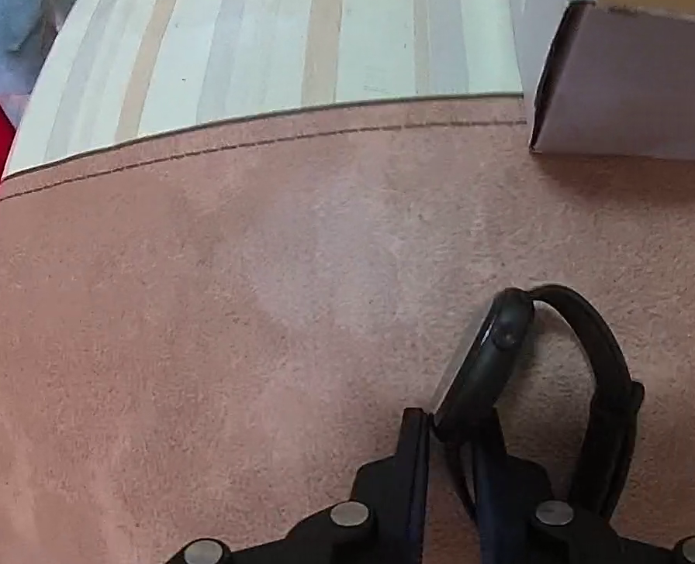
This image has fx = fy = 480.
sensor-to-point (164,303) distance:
15 cm
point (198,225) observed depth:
16 cm
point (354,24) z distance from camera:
16 cm
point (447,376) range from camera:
13 cm
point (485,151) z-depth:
14 cm
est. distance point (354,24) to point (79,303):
15 cm
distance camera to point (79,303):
16 cm
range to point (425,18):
16 cm
